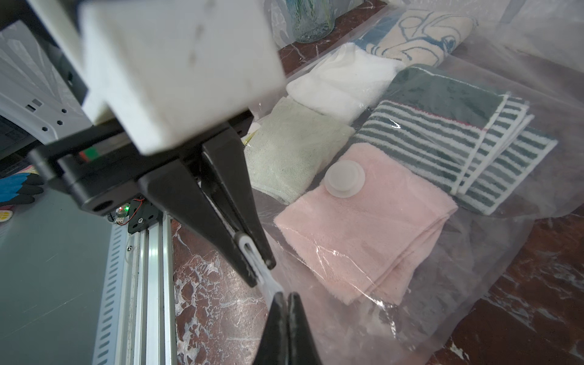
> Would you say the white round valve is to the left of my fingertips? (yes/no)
no
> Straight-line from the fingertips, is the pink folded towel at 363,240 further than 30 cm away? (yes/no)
no
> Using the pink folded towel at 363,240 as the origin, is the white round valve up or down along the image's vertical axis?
up
